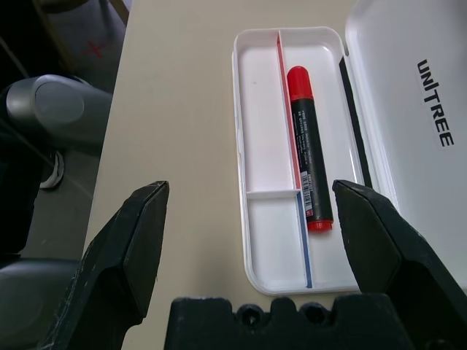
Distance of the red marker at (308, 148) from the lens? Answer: 19.2 centimeters
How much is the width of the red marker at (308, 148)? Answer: 1.7 centimeters
